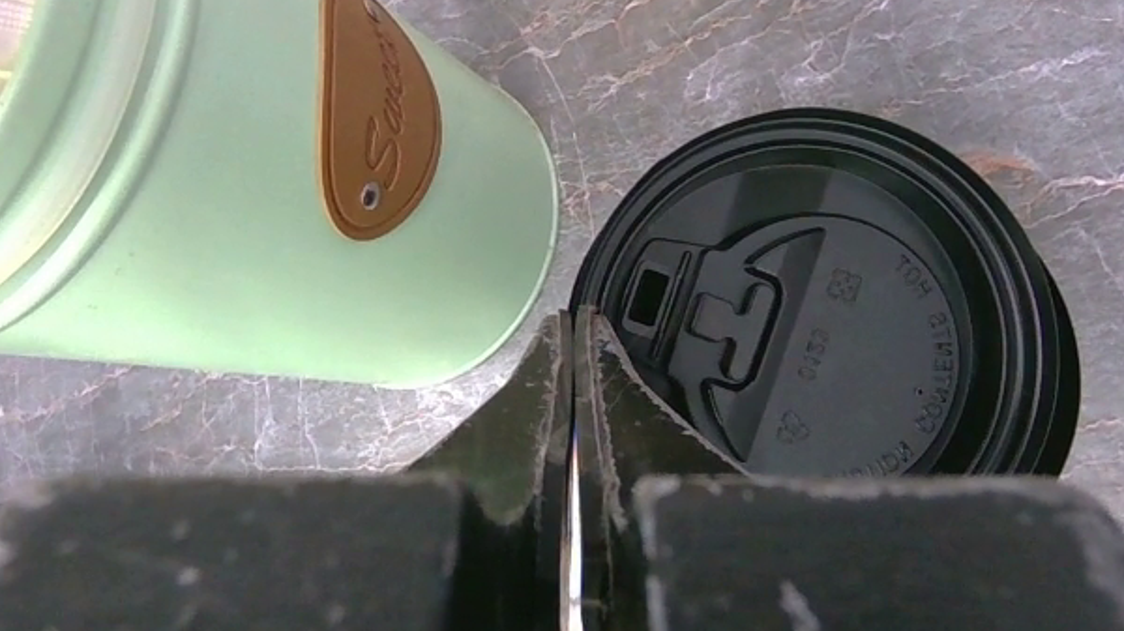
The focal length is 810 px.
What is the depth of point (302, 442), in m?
0.27
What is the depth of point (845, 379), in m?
0.16
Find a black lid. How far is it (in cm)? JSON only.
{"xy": [817, 283], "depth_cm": 16.1}
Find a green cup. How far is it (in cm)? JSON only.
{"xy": [253, 201], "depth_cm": 14.5}
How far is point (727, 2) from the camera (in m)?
0.24
